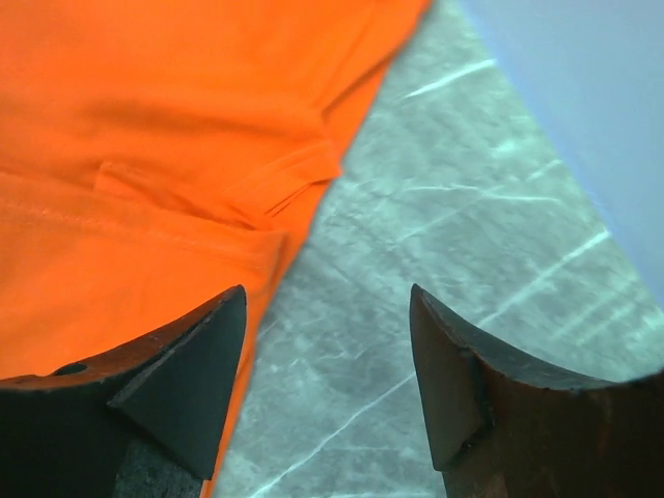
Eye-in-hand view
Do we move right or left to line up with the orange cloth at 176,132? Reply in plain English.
Measured against the claw, the orange cloth at 176,132 lies left.

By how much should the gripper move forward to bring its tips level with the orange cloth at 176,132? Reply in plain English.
The fingertips would draw level with the orange cloth at 176,132 after a forward move of 7.4 centimetres.

